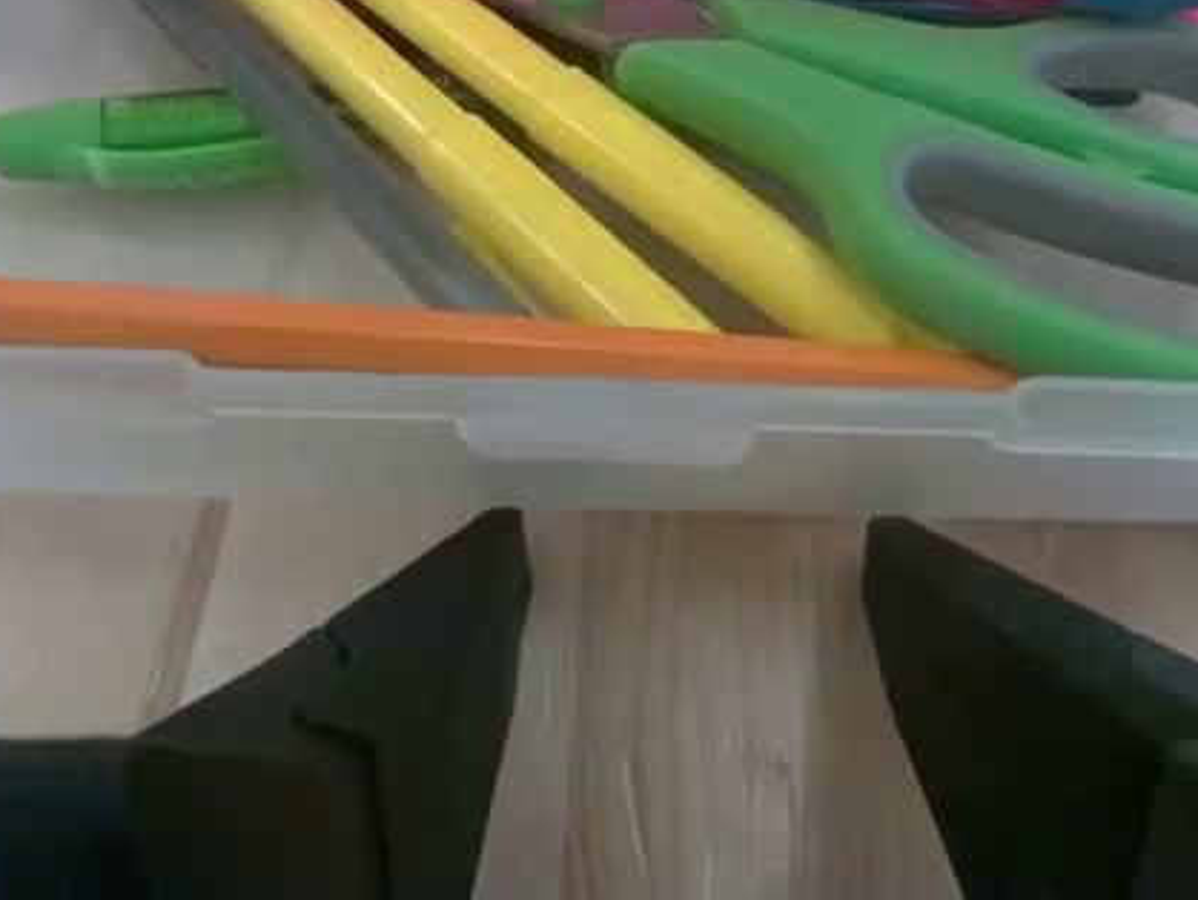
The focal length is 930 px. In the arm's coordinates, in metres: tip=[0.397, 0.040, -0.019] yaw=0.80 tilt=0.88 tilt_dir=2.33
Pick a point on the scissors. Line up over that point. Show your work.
Scissors: at (1036, 156)
Going straight down, the gripper lands at: (697, 551)
Gap right in the picture ≈ 0.032 m
Gap up in the picture ≈ 0.033 m
Picture right, in the arm's axes = (cos(yaw), sin(yaw)) = (cos(0.80), sin(0.80)) = (0.697, 0.717)
Picture up, in the arm's axes = (-sin(yaw), cos(yaw)) = (-0.717, 0.697)
Move = gap right × picture right + gap up × picture up = 0.032 × (0.697, 0.717) + 0.033 × (-0.717, 0.697) = (-0.001, 0.046) m
Target = tip + move = (0.397, 0.040) + (-0.001, 0.046) = (0.396, 0.086) m
Distance to move = √((-0.001)² + 0.046²) = 0.046 m
Lined up already (within 0.02 m)? 0.046 ≥ 0.02, so no
